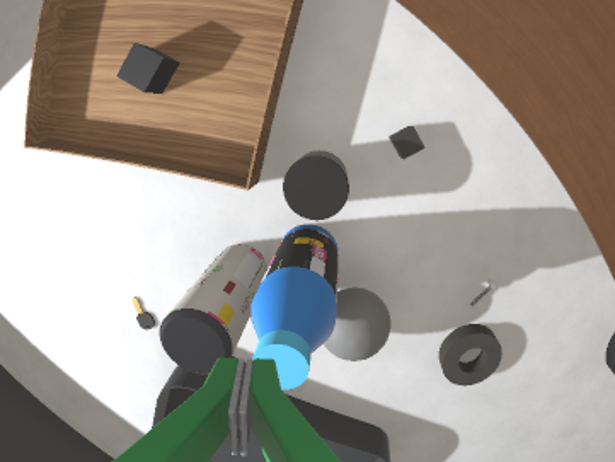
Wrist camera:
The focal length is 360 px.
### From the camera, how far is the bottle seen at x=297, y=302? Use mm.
199 mm from the camera.

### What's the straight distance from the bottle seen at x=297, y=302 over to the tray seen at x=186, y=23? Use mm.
Roughly 264 mm.

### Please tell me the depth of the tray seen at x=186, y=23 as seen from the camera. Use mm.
The camera is 277 mm from the tray seen at x=186, y=23.

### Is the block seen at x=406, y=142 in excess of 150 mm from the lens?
yes

